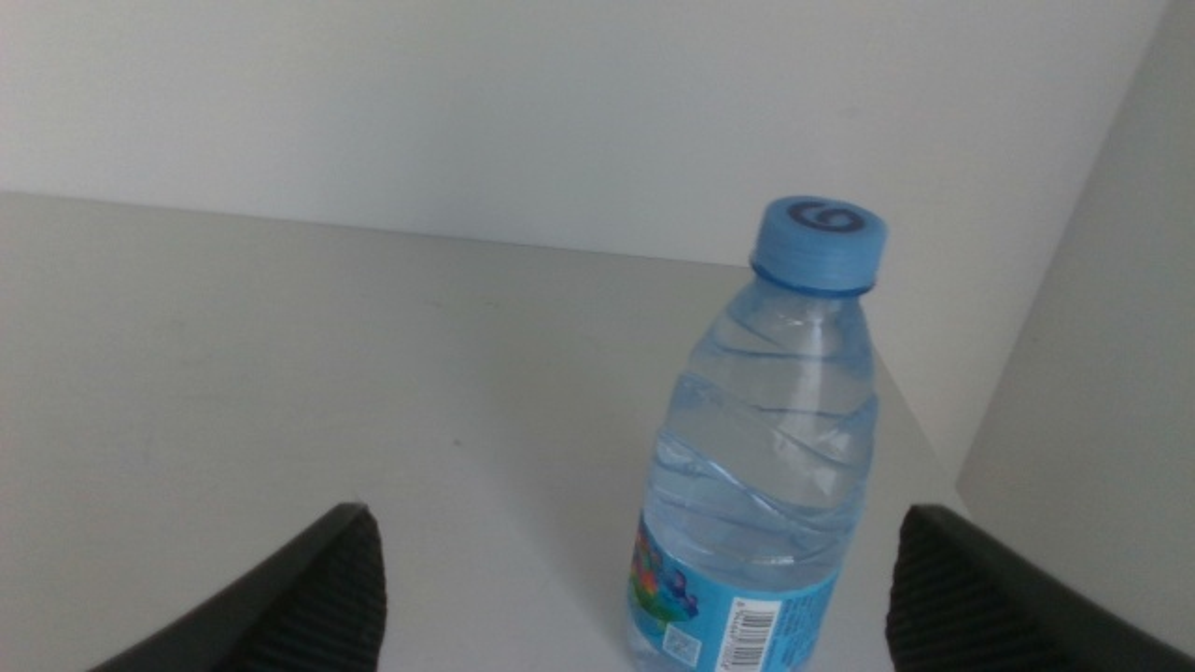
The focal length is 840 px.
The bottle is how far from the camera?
23.8 cm
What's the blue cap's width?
3.0 cm
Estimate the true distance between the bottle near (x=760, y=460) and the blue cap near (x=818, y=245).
6.5 cm
